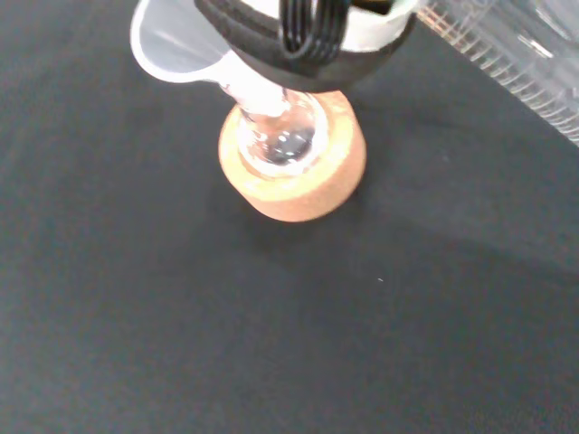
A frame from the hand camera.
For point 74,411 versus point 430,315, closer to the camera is point 430,315.
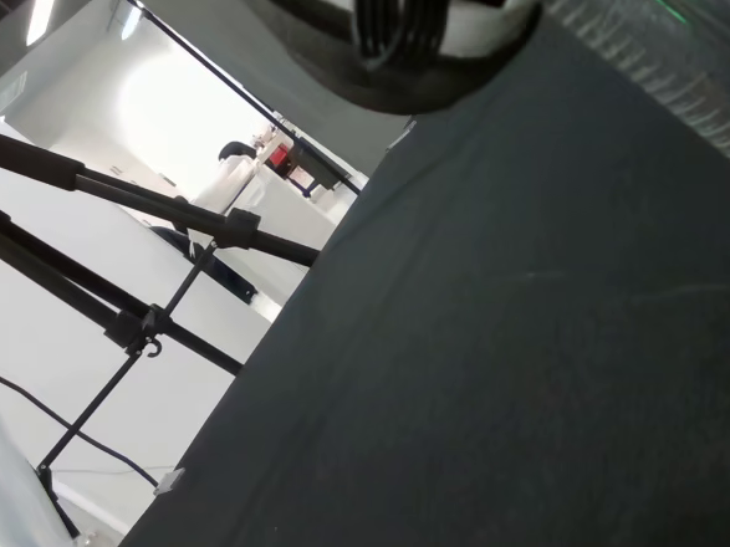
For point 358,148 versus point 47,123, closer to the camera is point 358,148.
